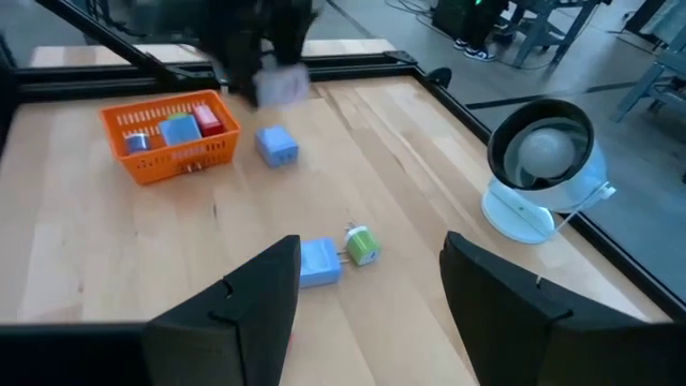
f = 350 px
The block @ x=281, y=83, length end to end (centimeters)? Round it. Digits only.
5
Width of the block @ x=281, y=83 please. (Unit: centimeters) Round it. Digits only.
3
Between the orange tray @ x=172, y=135 and the block @ x=281, y=83, what's closest to the camera?
block
